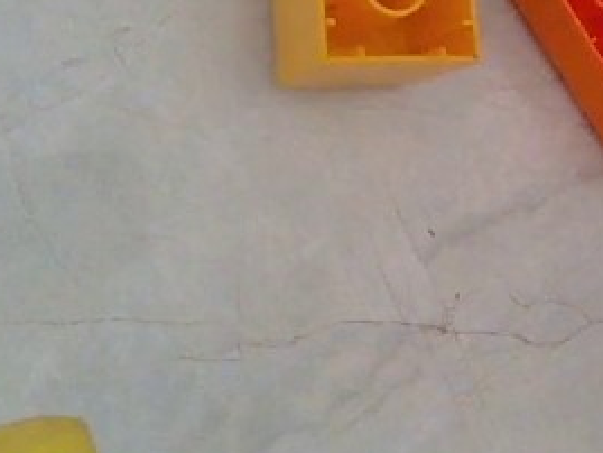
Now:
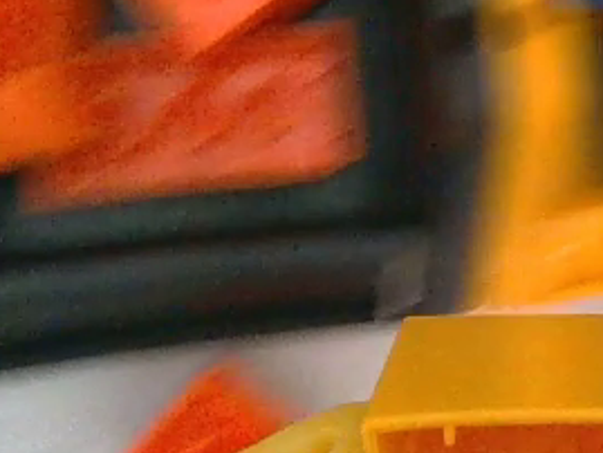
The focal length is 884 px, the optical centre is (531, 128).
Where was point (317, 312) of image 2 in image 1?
out of view
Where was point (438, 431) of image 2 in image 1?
moved
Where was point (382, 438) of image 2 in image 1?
moved
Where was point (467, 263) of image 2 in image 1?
out of view
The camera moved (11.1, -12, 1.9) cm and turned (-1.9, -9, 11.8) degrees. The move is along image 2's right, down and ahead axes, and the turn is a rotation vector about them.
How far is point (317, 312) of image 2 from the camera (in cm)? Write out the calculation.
Same point in image 1: out of view, so can't triangulate
Depth ≈ 18.4 cm
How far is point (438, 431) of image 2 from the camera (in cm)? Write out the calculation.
Same point in image 1: it moved, so can't triangulate
Depth ≈ 8.0 cm
